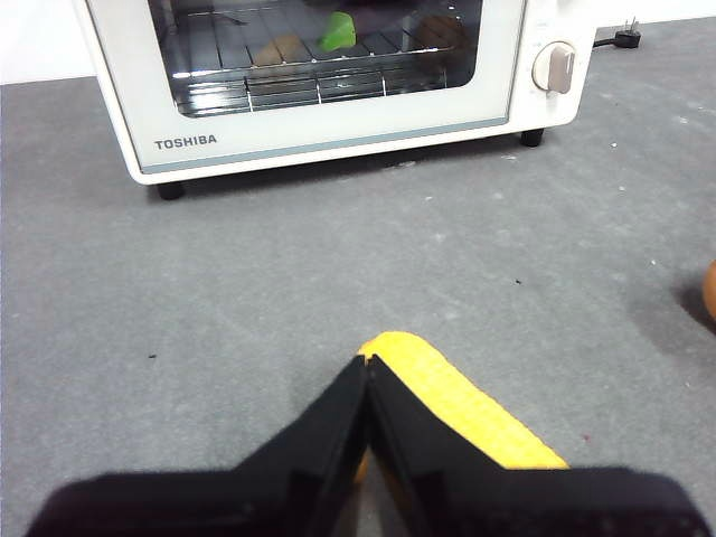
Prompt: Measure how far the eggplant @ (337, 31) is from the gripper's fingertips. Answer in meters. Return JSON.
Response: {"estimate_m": 0.300}

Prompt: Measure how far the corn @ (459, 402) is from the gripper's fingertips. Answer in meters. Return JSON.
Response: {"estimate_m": 0.071}

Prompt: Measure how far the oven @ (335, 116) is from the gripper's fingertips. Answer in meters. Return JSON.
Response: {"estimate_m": 0.298}

